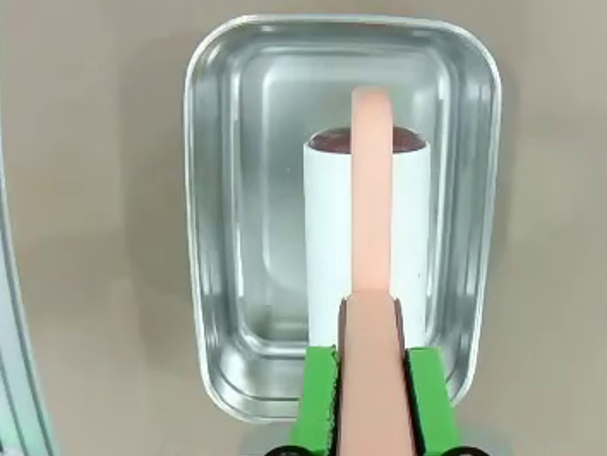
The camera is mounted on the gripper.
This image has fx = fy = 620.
**Determine whether pixel [371, 270] or the steel pan located at [225, 223] is closer to the camera.**
Of the two, pixel [371, 270] and the steel pan located at [225, 223], the one nearest the camera is pixel [371, 270].

**Estimate the distance from the camera to pixel [249, 395]. Measure in centimeters.**
The camera depth at pixel [249, 395] is 29.7 cm.

**What's the camera's distance to pixel [583, 28], in centimeters?**
The camera is separated from pixel [583, 28] by 28.3 cm.

**What's the distance from my viewpoint to pixel [228, 150], in centimeters?**
The distance between the lens and pixel [228, 150] is 30.3 cm.

**Give me the range from the camera to pixel [570, 60]. Measure in centimeters.**
As far as I can tell, pixel [570, 60] is 28.8 cm from the camera.

**Let me know the depth of pixel [312, 131]. Measure in centimeters.**
The distance between the camera and pixel [312, 131] comes out to 30.3 cm.

**Using depth, how far is pixel [570, 60] from the steel pan located at [225, 223], in centimeters?**
The steel pan located at [225, 223] lies at a distance from pixel [570, 60] of about 19.4 cm.

**Give me the range from the camera to pixel [544, 59]. Measure in centimeters.**
Looking through the camera, pixel [544, 59] is about 28.9 cm away.

